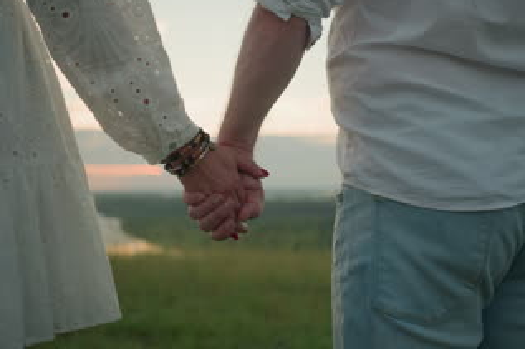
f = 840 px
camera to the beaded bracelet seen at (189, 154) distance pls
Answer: 1.317m
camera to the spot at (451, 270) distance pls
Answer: 1.197m
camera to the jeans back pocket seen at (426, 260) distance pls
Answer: 1.187m
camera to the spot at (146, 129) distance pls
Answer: 1.255m
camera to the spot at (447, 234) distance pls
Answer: 1.192m
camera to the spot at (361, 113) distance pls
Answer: 1.267m
